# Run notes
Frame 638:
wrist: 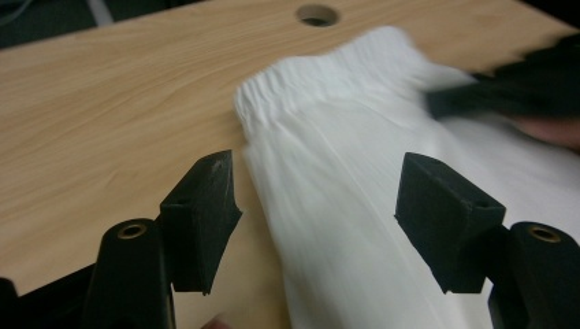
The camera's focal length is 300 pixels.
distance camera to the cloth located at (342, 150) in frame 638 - 233 millimeters
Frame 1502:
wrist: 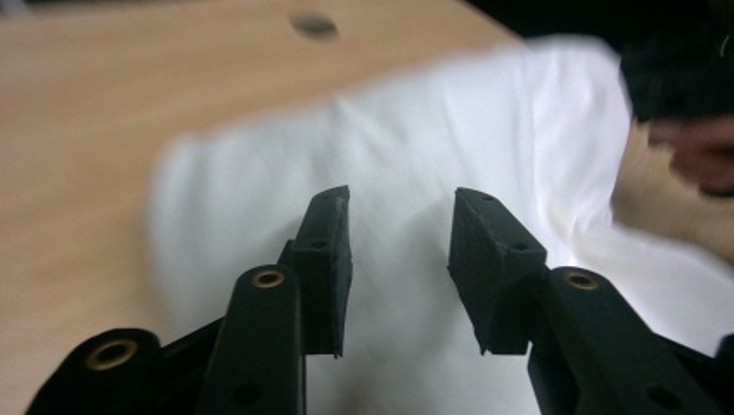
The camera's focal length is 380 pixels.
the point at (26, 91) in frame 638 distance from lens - 269 millimeters
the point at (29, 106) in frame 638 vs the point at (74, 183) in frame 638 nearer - the point at (74, 183) in frame 638
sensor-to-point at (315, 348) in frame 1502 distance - 81 millimeters
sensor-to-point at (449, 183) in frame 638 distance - 78 millimeters
